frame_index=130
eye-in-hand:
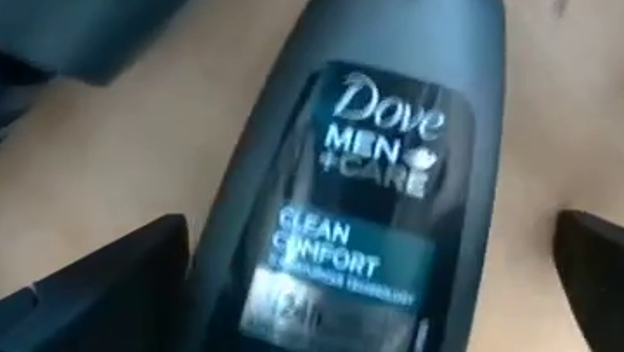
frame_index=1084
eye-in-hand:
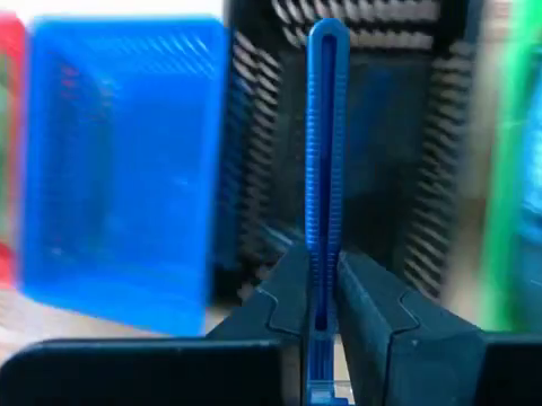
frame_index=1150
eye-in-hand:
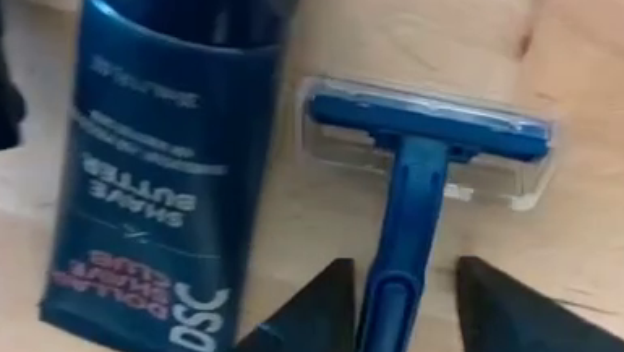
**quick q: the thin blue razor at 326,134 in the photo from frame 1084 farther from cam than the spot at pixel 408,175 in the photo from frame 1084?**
no

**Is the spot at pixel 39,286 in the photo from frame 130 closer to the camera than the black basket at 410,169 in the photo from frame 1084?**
yes

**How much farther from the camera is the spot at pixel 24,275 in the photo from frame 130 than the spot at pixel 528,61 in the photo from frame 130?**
2.7 cm

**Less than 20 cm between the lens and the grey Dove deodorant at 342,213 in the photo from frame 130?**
yes

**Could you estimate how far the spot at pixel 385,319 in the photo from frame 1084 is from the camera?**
6.2 cm

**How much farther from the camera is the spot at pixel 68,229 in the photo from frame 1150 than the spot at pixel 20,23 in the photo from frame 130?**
2.9 cm

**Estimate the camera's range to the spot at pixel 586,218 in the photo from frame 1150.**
10.2 cm

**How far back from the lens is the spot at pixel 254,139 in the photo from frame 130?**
9.2 cm

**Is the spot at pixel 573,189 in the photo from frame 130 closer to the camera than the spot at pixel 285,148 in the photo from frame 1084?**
yes

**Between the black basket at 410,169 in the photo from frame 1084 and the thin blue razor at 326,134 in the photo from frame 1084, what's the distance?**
12.4 cm

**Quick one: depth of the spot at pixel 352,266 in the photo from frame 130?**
8.5 cm

